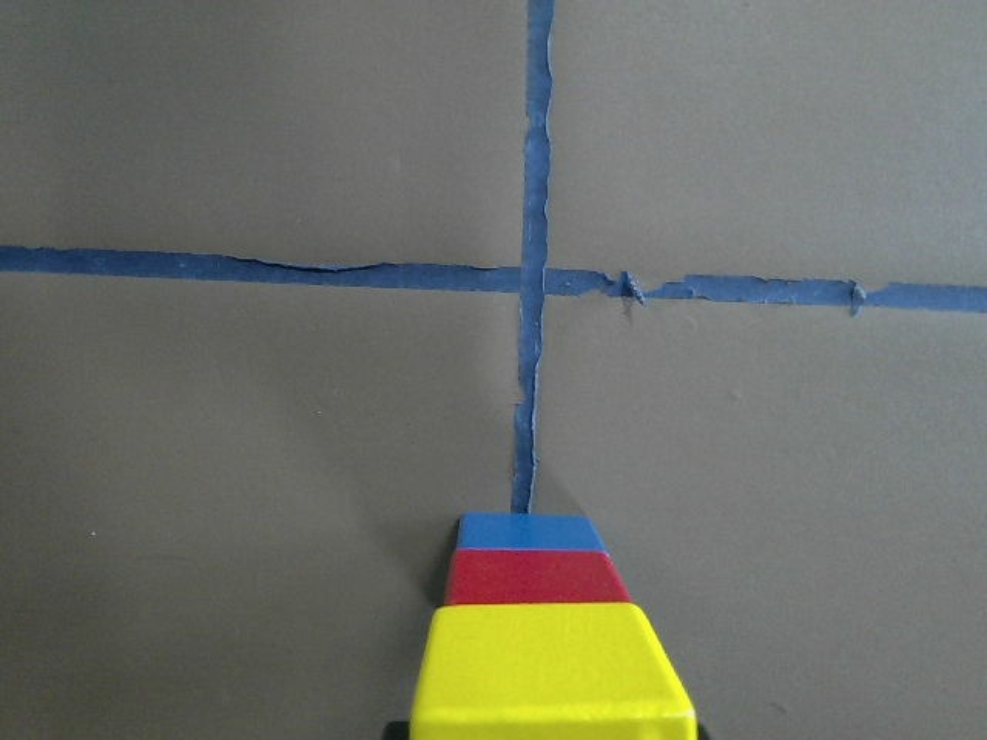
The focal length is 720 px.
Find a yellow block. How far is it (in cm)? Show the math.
Position in the image: (512, 671)
Edges: (421, 671), (674, 671)
Size in the image = 674 − 421 = 253 px
True size ≈ 5.2 cm
Distance from the camera = focal length × true size ÷ size in the image = 720 × 5.2 ÷ 253 = 14.8 cm
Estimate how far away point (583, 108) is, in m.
0.271
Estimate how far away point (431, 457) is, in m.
0.278
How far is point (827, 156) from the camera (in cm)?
27.3
